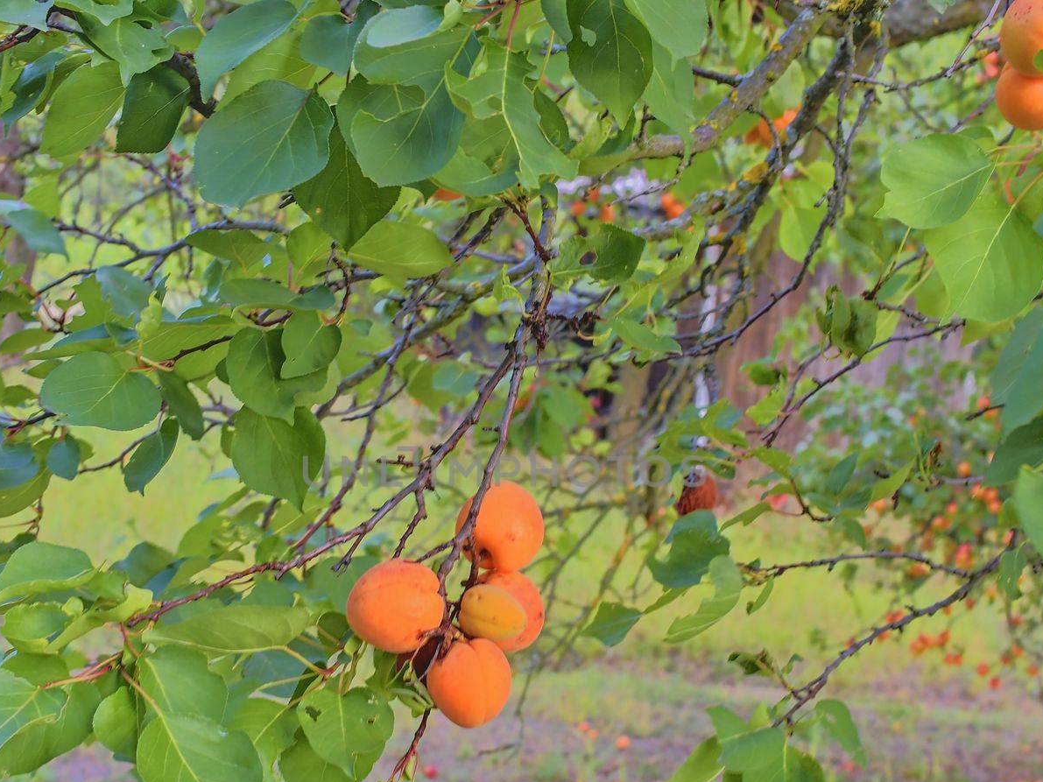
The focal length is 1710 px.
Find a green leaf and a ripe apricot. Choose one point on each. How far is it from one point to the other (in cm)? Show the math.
Green leaf: pixel (235, 630), depth ≈ 77.0 cm
Ripe apricot: pixel (395, 605), depth ≈ 76.8 cm
Difference across the image ≈ 7.3 cm
Depth difference = 77.0 - 76.8 = 0.2 cm
Distance = √(difference across the image² + depth difference²) = √(7.3² + 0.2²) = 7.3 cm
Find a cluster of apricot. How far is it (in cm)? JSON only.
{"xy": [480, 609], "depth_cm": 79.2}
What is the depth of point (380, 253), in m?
0.860
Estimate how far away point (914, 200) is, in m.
0.825
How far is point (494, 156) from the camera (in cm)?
78.4
